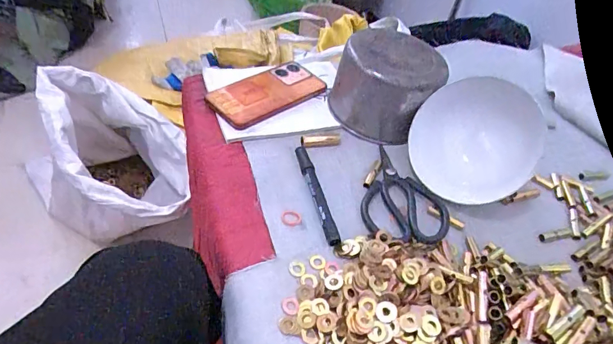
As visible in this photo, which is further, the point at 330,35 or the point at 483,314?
the point at 330,35

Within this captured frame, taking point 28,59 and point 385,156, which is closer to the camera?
point 385,156

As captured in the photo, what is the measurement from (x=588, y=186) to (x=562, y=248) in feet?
0.40

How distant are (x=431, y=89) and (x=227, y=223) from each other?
0.924ft

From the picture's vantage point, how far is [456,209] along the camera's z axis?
1.579ft

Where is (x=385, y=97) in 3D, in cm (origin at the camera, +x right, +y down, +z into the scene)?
(9.4, -8.9, 51.0)

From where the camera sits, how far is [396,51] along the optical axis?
503mm

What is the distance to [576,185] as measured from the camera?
0.53 meters

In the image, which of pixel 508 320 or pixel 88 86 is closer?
pixel 508 320

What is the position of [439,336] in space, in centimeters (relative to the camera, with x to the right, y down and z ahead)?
(11.0, 13.6, 35.5)

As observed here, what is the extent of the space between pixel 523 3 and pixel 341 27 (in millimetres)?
557

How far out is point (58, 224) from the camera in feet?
2.66

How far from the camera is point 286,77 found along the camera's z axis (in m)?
0.58

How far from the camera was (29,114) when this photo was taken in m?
0.94

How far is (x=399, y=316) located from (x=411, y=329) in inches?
0.55

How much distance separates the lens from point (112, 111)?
0.73 meters

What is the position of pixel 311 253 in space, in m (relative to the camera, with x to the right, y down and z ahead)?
(0.005, 0.080, 0.422)

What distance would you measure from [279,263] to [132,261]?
131 millimetres

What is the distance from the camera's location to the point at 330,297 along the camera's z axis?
0.38 m

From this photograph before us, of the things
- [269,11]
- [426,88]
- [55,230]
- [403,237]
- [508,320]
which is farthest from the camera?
[269,11]

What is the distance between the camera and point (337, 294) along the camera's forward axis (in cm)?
38.1

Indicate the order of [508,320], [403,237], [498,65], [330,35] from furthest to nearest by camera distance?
[330,35] > [498,65] > [403,237] > [508,320]

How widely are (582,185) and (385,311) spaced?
338mm
